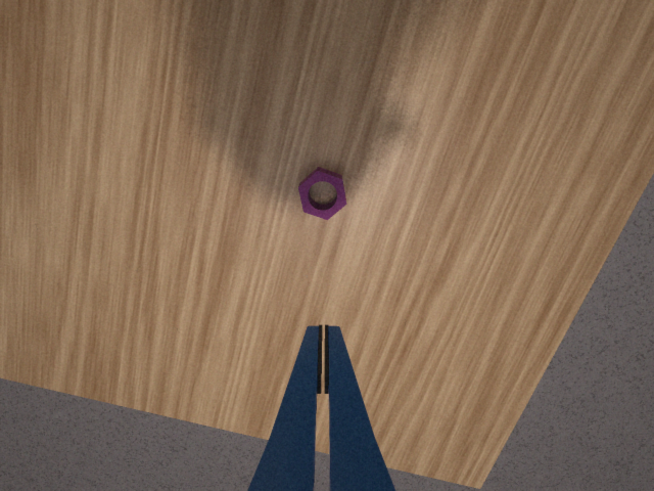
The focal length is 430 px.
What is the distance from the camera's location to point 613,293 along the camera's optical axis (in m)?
1.281

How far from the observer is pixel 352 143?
0.820 ft

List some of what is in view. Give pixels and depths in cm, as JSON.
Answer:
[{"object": "nut", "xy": [315, 206], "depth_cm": 25.4}]

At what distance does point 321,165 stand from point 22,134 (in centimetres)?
17.6

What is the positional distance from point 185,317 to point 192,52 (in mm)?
166

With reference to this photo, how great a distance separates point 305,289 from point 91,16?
7.70 inches

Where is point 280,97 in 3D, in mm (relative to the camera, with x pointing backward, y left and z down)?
(-242, 26, -83)

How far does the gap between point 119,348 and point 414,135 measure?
0.245 metres

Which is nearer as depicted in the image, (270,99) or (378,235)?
(270,99)

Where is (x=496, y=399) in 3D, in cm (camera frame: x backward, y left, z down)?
(-31.1, -12.2, 11.1)

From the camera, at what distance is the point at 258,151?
0.829 ft

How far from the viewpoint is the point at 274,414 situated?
0.319 metres

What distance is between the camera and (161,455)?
5.042 feet

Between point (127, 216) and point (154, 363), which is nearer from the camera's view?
point (127, 216)

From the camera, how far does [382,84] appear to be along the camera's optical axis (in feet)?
0.783

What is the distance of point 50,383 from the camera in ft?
1.029

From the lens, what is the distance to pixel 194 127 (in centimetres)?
24.9

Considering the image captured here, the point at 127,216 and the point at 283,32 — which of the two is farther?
the point at 127,216
